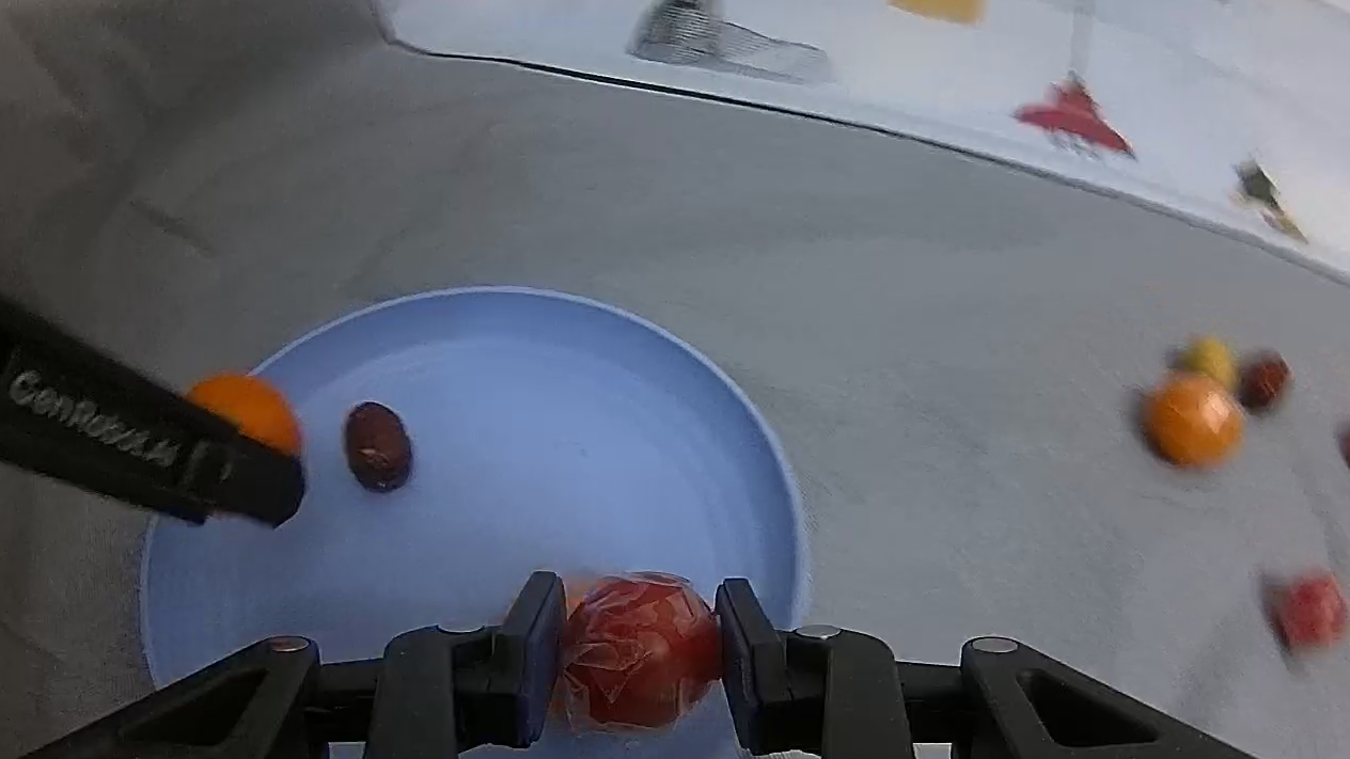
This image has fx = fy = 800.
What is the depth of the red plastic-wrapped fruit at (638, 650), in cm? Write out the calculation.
True span ≈ 2.6 cm
Edges: (632, 730), (645, 573)
Span in the image = √((645 - 632)² + (730 - 573)²) = 158 px
Distance from the camera = focal length · true span / span in the image = 800 · 2.6 / 158 = 13.2 cm
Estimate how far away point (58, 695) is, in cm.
19.2
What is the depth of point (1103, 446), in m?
0.270
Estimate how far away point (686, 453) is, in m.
0.258
